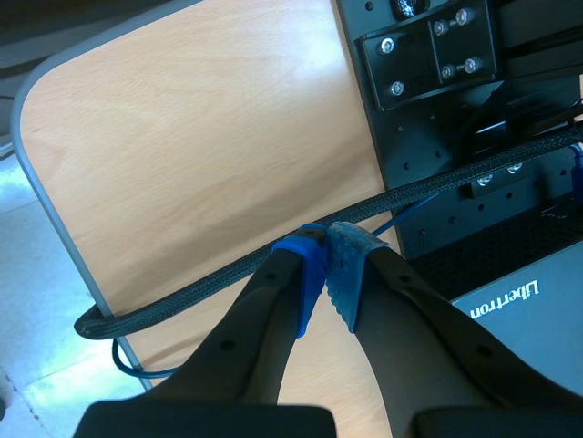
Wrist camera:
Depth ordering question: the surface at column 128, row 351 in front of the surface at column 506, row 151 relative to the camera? No
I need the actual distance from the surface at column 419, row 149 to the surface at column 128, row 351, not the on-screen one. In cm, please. 28.2
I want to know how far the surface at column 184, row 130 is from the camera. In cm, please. 25.1
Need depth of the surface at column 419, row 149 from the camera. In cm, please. 28.8
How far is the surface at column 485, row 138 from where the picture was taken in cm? 29.8
